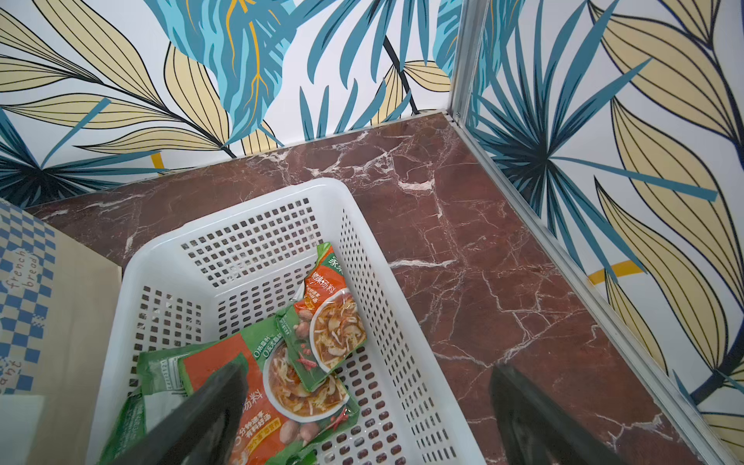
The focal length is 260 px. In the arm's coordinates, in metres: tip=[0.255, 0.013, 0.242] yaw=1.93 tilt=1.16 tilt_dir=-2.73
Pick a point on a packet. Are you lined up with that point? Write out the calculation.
Packet: pixel (321, 326)
Spot straight below the gripper: (390, 433)
Gap right in the picture ≈ -0.078 m
Gap up in the picture ≈ 0.097 m
Picture right, in the arm's axes = (cos(yaw), sin(yaw)) = (cos(1.93), sin(1.93)) = (-0.352, 0.936)
Picture up, in the arm's axes = (-sin(yaw), cos(yaw)) = (-0.936, -0.352)
Move = gap right · picture right + gap up · picture up = -0.078 · (-0.352, 0.936) + 0.097 · (-0.936, -0.352) = (-0.063, -0.107) m
Goal = tip + move = (0.255, 0.013) + (-0.063, -0.107) = (0.192, -0.094) m
Length of the move = √((-0.063)² + (-0.107)²) = 0.124 m
Lined up (within 0.02 m)? 0.124 ≥ 0.02, so no
